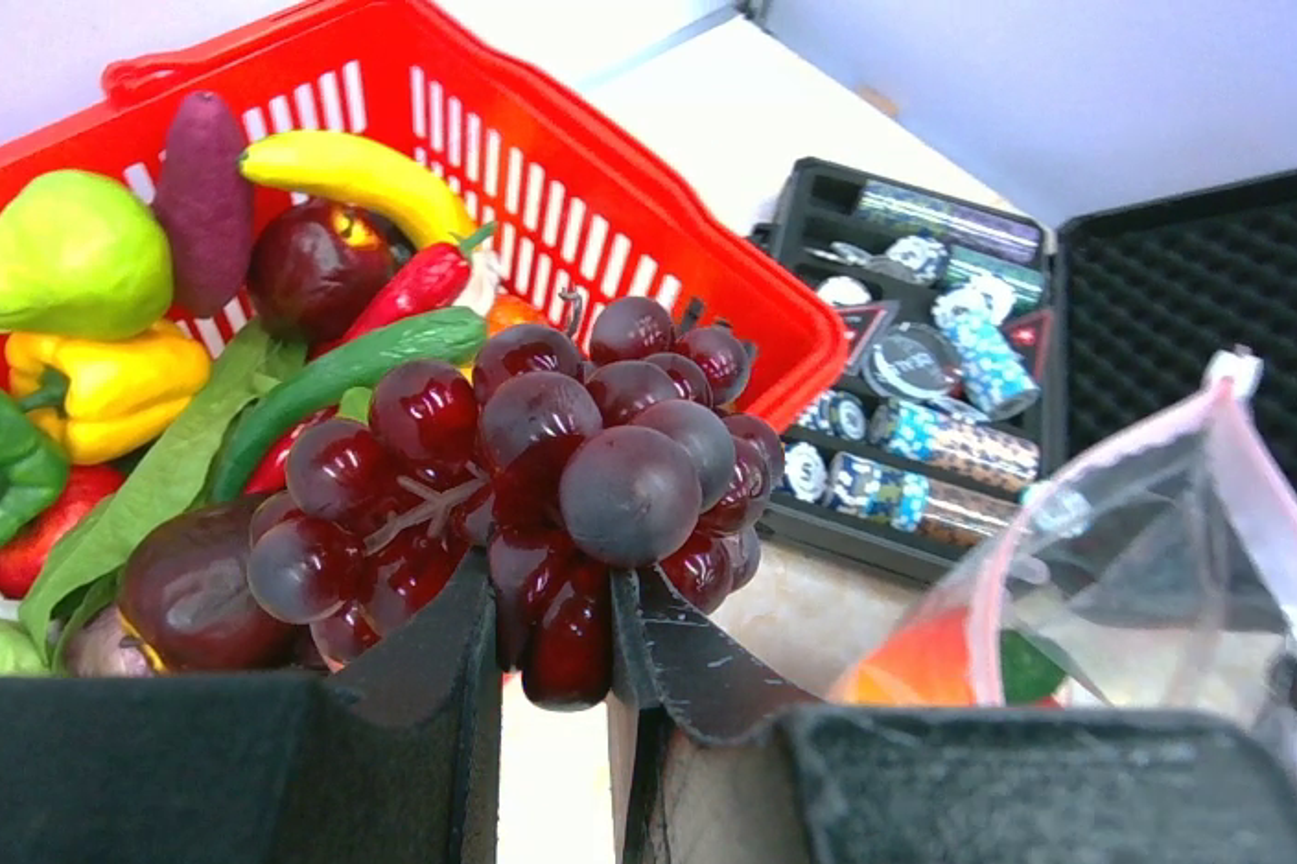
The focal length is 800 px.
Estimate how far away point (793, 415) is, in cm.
30.4
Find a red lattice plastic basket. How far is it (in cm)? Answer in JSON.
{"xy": [373, 69], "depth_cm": 43.4}
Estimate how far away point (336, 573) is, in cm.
14.5
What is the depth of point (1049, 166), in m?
0.752
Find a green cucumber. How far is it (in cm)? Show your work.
Pixel: (443, 332)
Opposite edges: (218, 462), (474, 311)
Size in pixels = sqrt((474 - 218)**2 + (462 - 311)**2) = 297 px
Real size ~ 13.5 cm
Depth = focal length * real size / size in pixels = 800 * 13.5 / 297 = 36.4 cm
